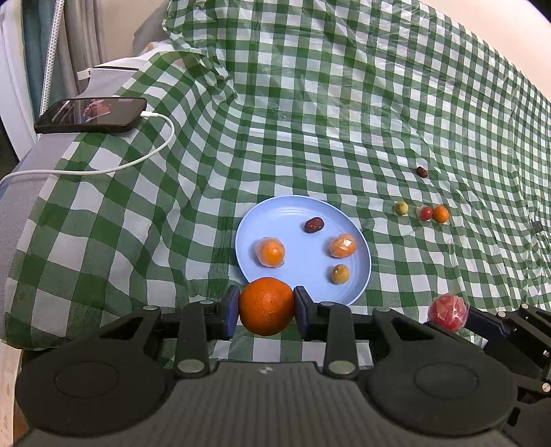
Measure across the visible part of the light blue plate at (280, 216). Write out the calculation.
Actual size ≈ 19.9 cm
Opposite edges: (238, 226), (370, 267)
Size in the image = sqrt((370 - 238)^2 + (267 - 226)^2) = 138 px
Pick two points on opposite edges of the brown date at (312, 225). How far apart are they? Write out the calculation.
Actual size ≈ 3.3 cm
Opposite edges: (304, 229), (323, 221)
Size in the image = sqrt((323 - 304)^2 + (229 - 221)^2) = 21 px
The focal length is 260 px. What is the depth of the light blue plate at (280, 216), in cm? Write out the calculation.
Distance = focal length * actual size / size in the image = 260 * 19.9 / 138 = 37.5 cm
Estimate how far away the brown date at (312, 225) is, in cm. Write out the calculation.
Distance = focal length * actual size / size in the image = 260 * 3.3 / 21 = 40.9 cm
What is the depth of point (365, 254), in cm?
36.2
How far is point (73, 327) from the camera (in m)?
0.142
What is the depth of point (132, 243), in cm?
22.4
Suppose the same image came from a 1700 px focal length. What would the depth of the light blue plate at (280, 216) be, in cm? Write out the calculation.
Distance = focal length * actual size / size in the image = 1700 * 19.9 / 138 = 245.1 cm
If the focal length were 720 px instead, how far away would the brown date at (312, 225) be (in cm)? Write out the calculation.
Distance = focal length * actual size / size in the image = 720 * 3.3 / 21 = 113.1 cm
